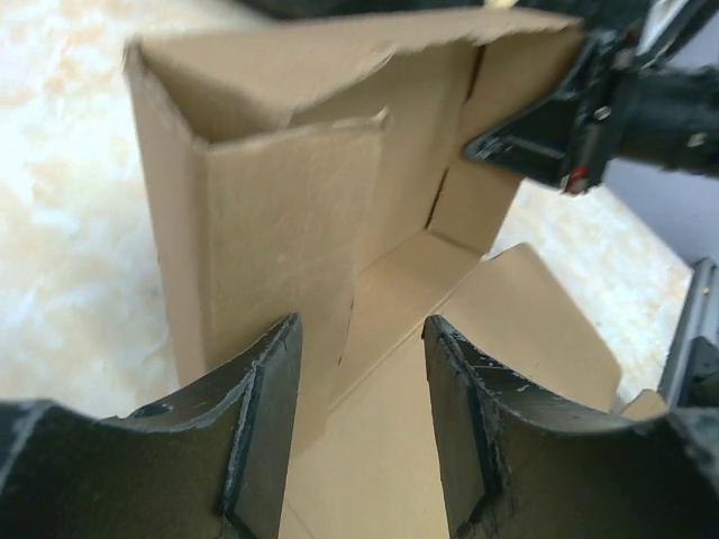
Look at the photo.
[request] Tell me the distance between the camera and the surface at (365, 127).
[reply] 13.0 cm
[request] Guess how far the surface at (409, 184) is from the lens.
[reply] 32.8 cm
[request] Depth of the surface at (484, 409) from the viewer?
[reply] 7.8 cm
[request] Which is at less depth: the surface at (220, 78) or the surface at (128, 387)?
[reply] The surface at (220, 78)
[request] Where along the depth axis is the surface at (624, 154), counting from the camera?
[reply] 28.3 cm
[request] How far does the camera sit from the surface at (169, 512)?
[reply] 5.7 cm
